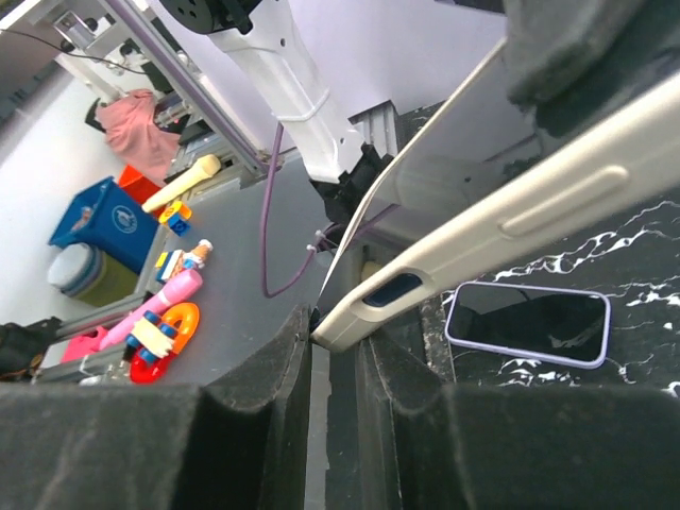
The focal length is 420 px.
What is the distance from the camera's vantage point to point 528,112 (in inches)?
2.52

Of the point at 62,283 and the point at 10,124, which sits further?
the point at 10,124

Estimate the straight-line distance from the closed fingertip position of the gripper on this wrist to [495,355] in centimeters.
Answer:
32.9

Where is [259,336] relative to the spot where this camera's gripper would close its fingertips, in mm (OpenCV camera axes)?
(-116, 92, 456)

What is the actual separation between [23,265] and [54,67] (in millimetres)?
1254

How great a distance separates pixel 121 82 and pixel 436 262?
1.490 m

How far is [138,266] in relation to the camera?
7.493 ft

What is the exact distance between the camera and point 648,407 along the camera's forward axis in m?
0.033

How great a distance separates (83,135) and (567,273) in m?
2.866

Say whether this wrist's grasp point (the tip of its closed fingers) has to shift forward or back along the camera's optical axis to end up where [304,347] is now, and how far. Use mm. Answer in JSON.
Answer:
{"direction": "back", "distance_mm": 48}

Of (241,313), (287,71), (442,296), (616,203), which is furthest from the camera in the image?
(241,313)

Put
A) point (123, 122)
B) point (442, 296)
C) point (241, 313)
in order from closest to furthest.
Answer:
1. point (442, 296)
2. point (241, 313)
3. point (123, 122)

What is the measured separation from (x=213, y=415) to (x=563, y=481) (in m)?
0.029

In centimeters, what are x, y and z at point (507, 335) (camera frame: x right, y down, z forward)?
(17.1, 7.8, 42.6)

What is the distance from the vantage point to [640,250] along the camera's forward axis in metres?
0.415

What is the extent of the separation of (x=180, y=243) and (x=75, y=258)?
5.061 ft

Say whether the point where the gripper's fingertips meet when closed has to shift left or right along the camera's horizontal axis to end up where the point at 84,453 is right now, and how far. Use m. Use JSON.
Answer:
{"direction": "left", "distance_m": 0.018}

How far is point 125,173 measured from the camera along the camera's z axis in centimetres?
245.3

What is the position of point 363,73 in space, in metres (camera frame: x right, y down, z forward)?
(0.042, -0.330, 0.739)

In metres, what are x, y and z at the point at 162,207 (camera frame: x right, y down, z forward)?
(-0.433, -0.125, 1.006)

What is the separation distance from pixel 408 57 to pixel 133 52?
34.01 inches

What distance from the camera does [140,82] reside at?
4.325ft

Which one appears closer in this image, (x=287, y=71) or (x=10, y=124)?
(x=287, y=71)

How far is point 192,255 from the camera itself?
2.473 ft

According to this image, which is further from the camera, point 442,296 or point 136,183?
point 136,183

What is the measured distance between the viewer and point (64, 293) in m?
2.057

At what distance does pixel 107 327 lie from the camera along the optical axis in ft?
2.585
